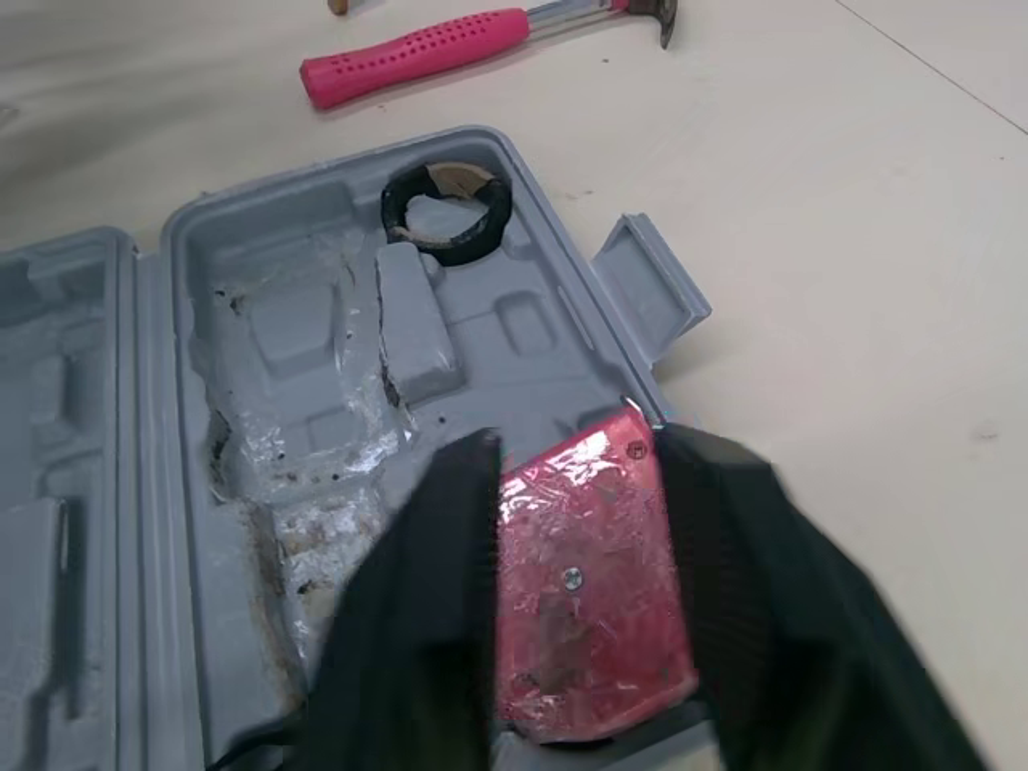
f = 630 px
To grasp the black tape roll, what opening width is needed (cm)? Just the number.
4.3
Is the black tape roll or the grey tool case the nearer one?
grey tool case
